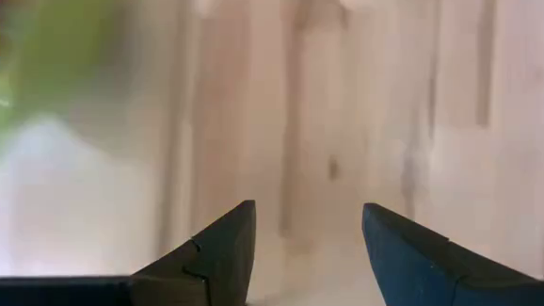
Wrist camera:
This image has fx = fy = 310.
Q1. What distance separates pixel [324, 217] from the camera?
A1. Approx. 0.280 m.

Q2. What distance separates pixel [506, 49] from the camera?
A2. Approx. 0.248 m.

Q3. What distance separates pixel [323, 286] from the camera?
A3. Approx. 0.276 m.

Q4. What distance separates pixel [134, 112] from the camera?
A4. Approx. 0.344 m.

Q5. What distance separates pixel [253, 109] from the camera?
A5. Approx. 0.306 m.

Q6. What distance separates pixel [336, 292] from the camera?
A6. Approx. 0.272 m.

